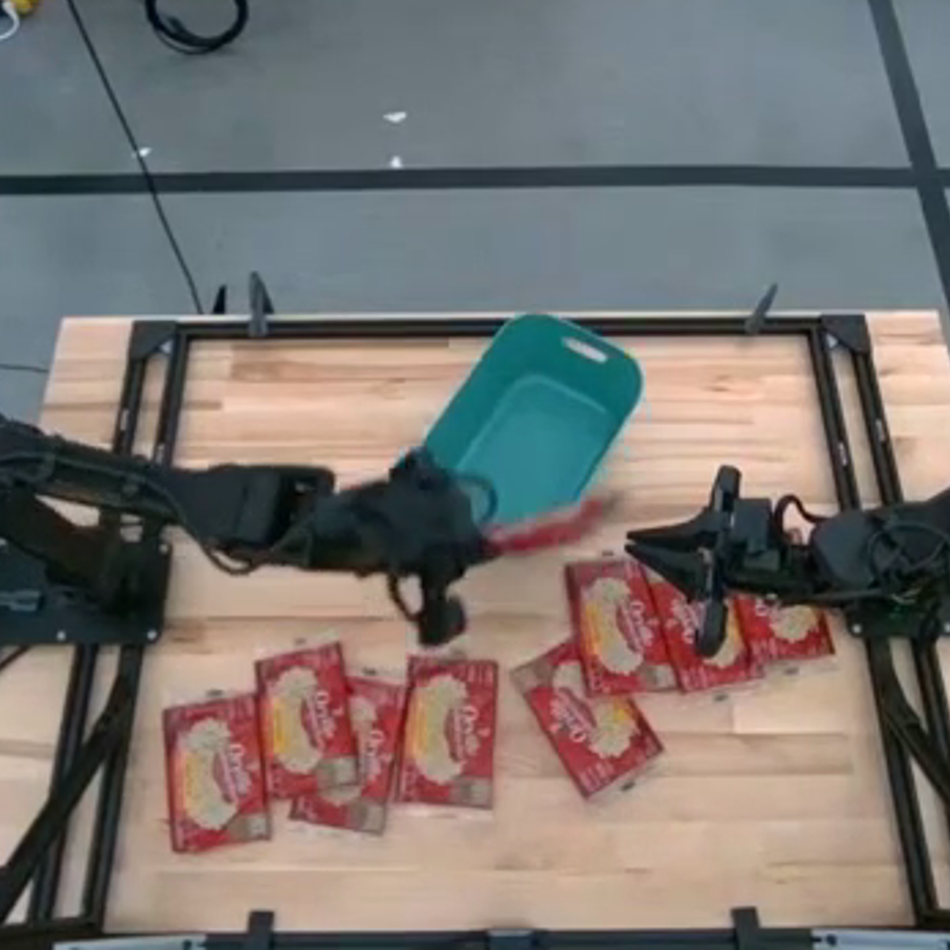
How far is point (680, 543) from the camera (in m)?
0.834
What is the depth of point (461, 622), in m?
0.744
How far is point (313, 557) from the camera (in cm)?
72.0
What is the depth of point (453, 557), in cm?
78.8
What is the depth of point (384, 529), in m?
0.663
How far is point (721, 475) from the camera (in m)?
0.832
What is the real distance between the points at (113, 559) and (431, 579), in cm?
36.6
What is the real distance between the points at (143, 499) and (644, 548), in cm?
43.8
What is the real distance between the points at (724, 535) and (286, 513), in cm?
40.4
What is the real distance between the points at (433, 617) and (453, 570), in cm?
5.0
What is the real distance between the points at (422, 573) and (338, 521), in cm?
13.8
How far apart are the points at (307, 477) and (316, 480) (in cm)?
1.2
